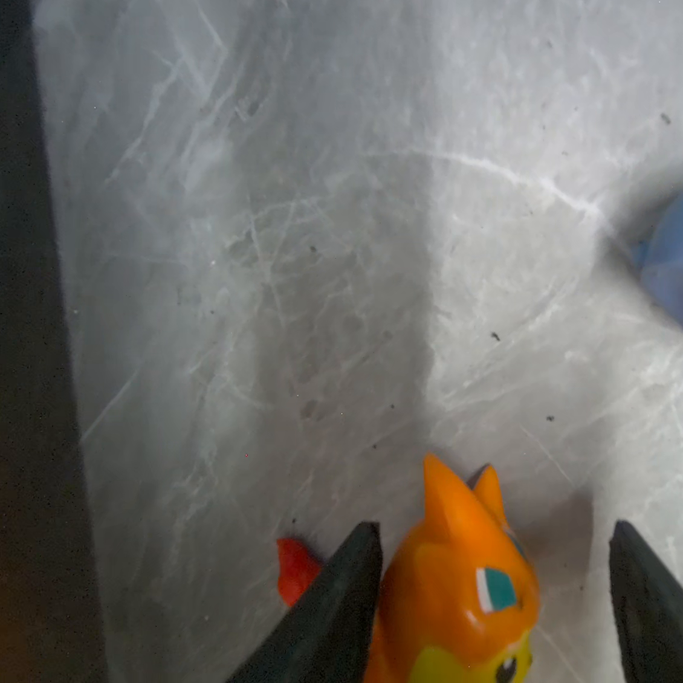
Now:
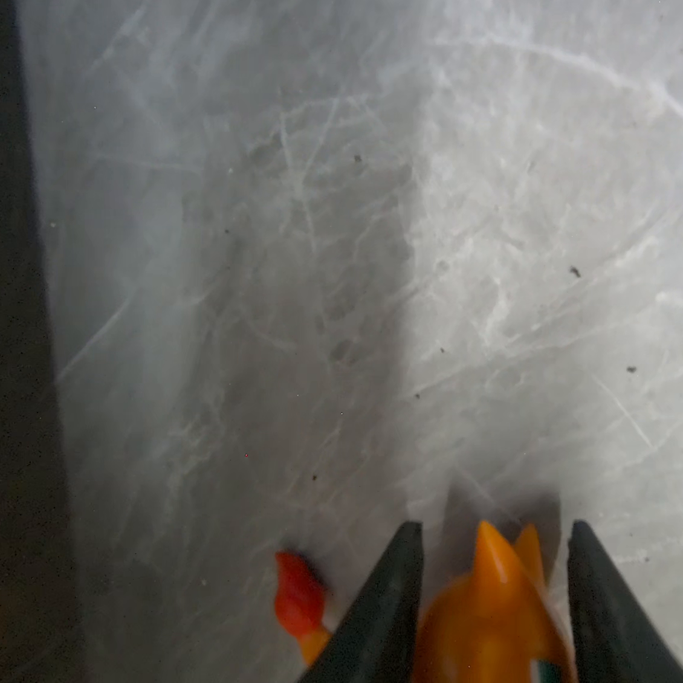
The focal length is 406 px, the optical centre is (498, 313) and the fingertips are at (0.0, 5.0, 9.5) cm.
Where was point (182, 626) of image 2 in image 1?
[189, 659]
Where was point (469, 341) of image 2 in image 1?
[413, 398]
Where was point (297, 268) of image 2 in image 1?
[270, 340]
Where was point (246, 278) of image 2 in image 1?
[229, 351]
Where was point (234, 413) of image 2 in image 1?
[225, 466]
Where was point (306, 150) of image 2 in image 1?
[271, 244]
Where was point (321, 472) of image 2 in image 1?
[299, 515]
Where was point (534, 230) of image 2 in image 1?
[459, 302]
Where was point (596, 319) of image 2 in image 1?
[517, 375]
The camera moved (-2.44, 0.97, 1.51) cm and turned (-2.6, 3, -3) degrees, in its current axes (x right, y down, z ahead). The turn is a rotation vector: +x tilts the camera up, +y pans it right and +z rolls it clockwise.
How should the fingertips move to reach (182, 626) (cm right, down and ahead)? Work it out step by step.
In image 1: (189, 659)
Lens distortion: small
With the camera's turn undone = (189, 659) rotated by (2.6, -3, 3) degrees = (149, 625)
Shift in x = 149 - 182 = -33 px
Pixels from centre = 149 - 498 = -349 px
Depth = (focal length × move right - pixels from centre × move ahead) / shift = (406 × (-2.44) - (-349) × 1.51) / (-33) = (-990.64 - (-526.99)) / (-33) = -463.65 / (-33) = 14.0 cm
Right of the camera ≈ -10.8 cm
Down from the camera ≈ 10.1 cm
From the fingertips = (right, down, depth) - fingertips = (-10.8, 10.1, 14.0) - (0.0, 5.0, 9.5) = (-10.8, 5.1, 4.5) cm
Between the fingers? no
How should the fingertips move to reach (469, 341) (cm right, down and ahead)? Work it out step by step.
In image 1: (413, 398)
Lens distortion: small
With the camera's turn undone = (413, 398) rotated by (2.6, -3, 3) degrees = (387, 375)
Shift in x = 387 - 469 = -82 px
Pixels from centre = 387 - 498 = -111 px
Depth = (focal length × move right - pixels from centre × move ahead) / shift = (406 × (-2.44) - (-111) × 1.51) / (-82) = (-990.64 - (-167.61)) / (-82) = -823.03 / (-82) = 10.0 cm
Right of the camera = (x - centre x) × depth / focal length = (469 - 498) × 10.0 / 406 = -0.7 cm
Down from the camera = (y - centre y) × depth / focal length = (341 - 313) × 10.0 / 406 = 0.7 cm
From the fingertips = (right, down, depth) - fingertips = (-0.7, 0.7, 10.0) - (0.0, 5.0, 9.5) = (-0.7, -4.3, 0.5) cm
Between the fingers? no
